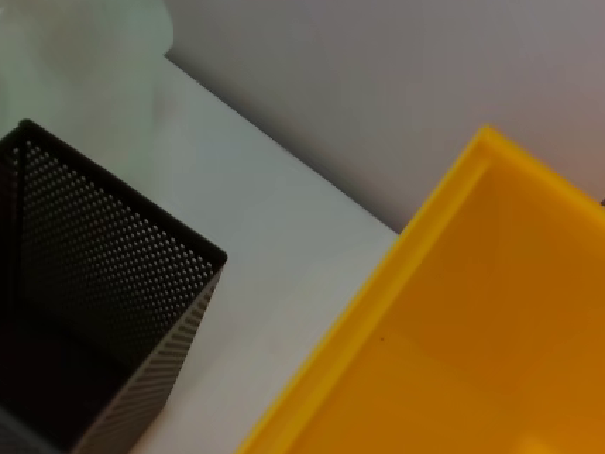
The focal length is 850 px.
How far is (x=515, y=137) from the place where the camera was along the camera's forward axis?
0.340 metres

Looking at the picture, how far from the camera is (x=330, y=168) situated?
40.7 cm

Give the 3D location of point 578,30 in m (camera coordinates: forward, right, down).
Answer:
(0.298, 0.095, -0.068)

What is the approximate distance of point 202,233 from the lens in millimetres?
371

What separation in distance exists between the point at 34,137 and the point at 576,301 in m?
0.197

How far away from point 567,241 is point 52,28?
0.240 meters

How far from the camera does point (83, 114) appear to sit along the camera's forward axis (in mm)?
365

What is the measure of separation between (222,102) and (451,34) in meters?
0.130

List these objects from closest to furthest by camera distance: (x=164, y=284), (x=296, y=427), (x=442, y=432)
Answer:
(x=296, y=427) < (x=164, y=284) < (x=442, y=432)

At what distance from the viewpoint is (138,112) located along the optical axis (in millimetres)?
351

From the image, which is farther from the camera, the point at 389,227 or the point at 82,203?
the point at 389,227

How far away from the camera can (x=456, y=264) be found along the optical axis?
325 millimetres

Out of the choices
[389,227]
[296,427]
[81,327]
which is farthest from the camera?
[389,227]

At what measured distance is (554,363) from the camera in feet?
1.108

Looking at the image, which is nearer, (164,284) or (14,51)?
(164,284)

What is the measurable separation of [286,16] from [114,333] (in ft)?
0.504

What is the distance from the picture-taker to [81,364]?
31.5 cm

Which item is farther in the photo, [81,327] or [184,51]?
[184,51]

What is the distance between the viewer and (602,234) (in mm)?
293

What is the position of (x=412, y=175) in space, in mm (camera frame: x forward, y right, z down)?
(382, 49, -23)

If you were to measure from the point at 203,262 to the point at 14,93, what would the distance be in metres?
0.178

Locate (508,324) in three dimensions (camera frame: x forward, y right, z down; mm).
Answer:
(338, 81, 39)

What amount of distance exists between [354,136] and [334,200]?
0.112ft
